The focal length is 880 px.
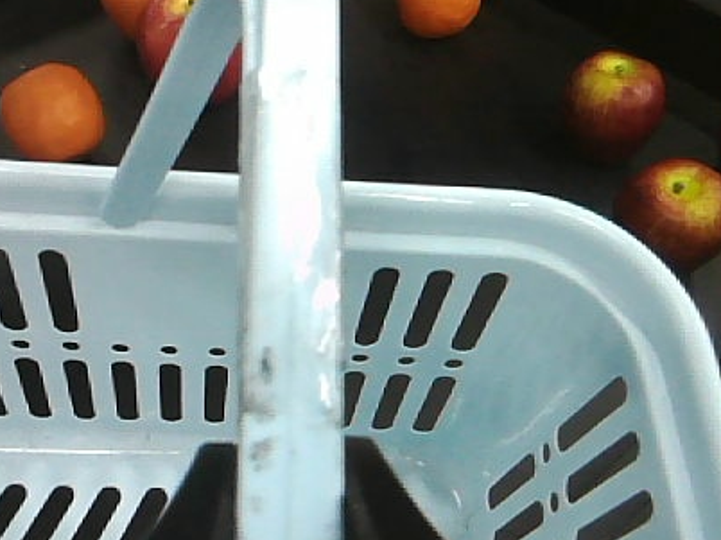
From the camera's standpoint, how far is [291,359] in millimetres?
116

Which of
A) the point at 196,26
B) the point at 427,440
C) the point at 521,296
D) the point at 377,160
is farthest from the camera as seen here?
the point at 377,160

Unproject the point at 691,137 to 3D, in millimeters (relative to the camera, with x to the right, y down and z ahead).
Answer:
(269, -109, 758)

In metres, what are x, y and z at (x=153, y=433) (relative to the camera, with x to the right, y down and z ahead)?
(-0.082, 0.065, 0.343)

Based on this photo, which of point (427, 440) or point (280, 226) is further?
point (427, 440)

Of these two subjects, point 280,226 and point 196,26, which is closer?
point 280,226

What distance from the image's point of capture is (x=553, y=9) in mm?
869

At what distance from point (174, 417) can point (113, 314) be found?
0.08 metres

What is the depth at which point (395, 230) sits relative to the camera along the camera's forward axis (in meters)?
0.26

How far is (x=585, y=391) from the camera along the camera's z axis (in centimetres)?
26.8

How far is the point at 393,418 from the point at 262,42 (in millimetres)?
230

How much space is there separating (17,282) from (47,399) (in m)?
0.09

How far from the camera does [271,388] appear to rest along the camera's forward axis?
113 mm

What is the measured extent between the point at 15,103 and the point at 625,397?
497 millimetres

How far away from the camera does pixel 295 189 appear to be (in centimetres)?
13.0

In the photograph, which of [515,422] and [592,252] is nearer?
[592,252]

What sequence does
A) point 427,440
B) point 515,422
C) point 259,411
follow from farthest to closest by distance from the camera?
point 427,440 → point 515,422 → point 259,411

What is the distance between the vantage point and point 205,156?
687 millimetres

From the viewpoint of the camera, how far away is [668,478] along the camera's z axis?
0.739ft

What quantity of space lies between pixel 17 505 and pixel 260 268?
0.820 ft

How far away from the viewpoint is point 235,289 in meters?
0.27

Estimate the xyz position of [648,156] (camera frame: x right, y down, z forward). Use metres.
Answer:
(0.227, -0.090, 0.731)

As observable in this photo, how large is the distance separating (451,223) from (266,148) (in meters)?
0.13
